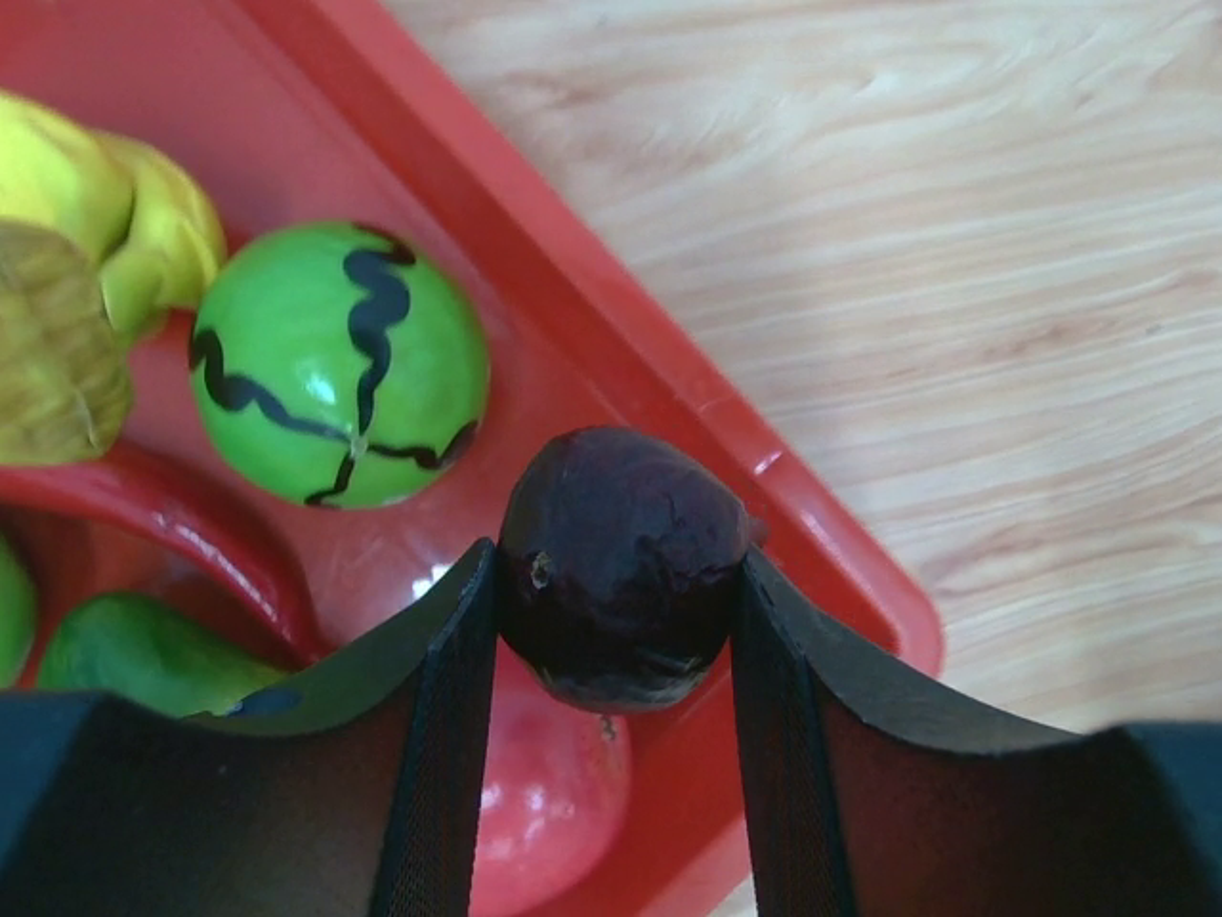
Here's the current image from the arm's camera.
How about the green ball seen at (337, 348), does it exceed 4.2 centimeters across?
Yes.

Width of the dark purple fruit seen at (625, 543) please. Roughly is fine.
4 centimeters.

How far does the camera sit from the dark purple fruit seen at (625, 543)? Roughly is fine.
12 centimeters.

